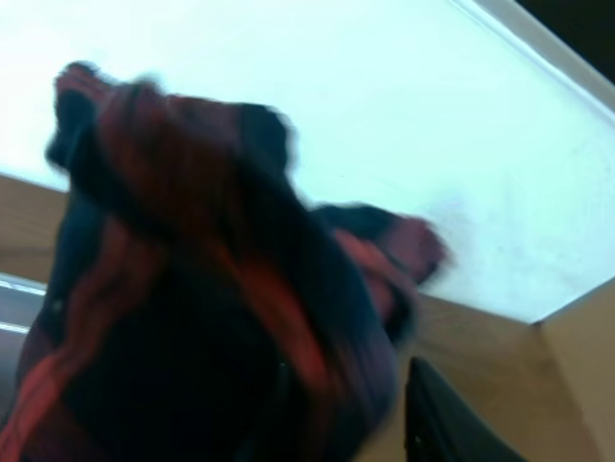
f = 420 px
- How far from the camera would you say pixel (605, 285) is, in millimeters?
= 729
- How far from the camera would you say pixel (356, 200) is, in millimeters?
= 504
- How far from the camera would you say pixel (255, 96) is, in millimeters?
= 397
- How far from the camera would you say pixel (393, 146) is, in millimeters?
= 450
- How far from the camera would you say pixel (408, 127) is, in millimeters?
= 433
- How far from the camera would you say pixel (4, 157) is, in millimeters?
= 428
